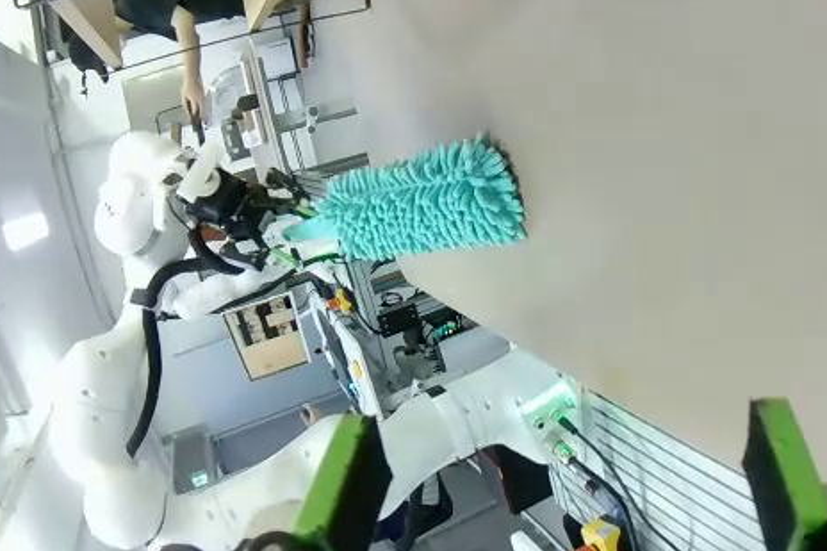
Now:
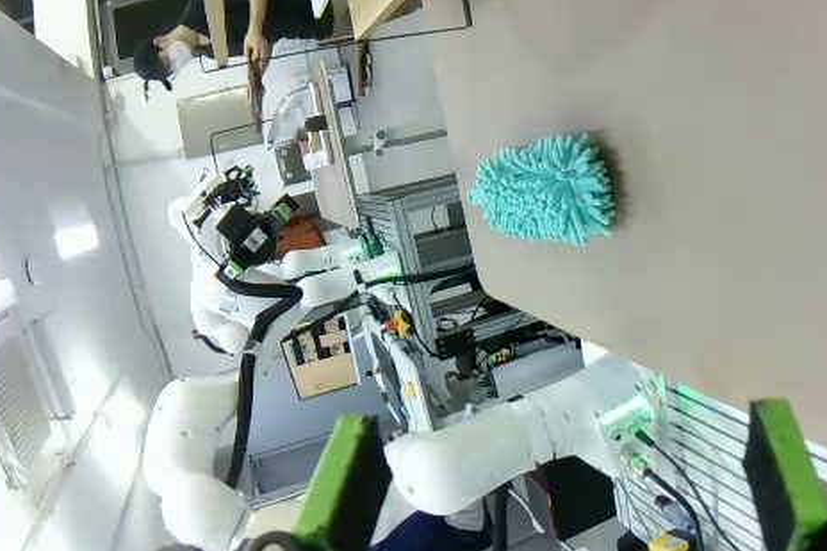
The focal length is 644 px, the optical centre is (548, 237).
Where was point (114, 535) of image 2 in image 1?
[79, 529]
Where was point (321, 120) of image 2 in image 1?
[253, 99]
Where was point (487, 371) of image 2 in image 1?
[434, 345]
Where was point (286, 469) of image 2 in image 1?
[245, 449]
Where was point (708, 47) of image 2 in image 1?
[582, 34]
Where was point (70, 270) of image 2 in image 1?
[20, 262]
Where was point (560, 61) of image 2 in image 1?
[448, 47]
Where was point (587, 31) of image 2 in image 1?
[470, 15]
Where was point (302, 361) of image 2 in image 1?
[250, 341]
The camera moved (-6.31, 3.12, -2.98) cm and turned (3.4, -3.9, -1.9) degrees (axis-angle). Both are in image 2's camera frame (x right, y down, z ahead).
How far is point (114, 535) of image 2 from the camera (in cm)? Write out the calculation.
In image 1: (79, 529)
Lens distortion: too large to triangulate
Estimated depth ≈ 263.1 cm
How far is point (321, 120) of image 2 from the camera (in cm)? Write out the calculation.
In image 1: (253, 99)
Lens distortion: too large to triangulate
Estimated depth ≈ 212.1 cm
